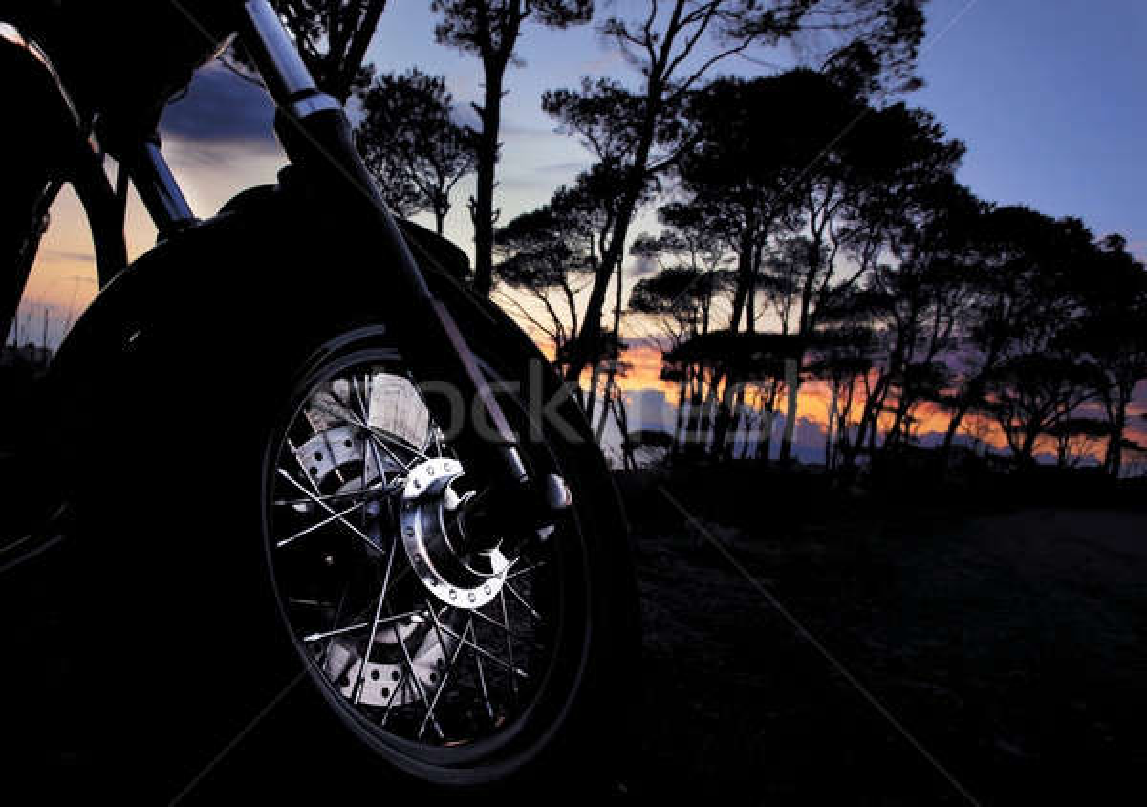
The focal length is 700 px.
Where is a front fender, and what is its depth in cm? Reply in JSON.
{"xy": [262, 305], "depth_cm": 57.9}
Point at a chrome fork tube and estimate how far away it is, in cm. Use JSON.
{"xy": [159, 188], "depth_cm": 95.4}
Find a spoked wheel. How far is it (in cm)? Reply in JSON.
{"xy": [421, 580], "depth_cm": 71.6}
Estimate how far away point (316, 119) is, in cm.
62.4
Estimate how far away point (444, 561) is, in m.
0.73
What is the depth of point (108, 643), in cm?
49.5
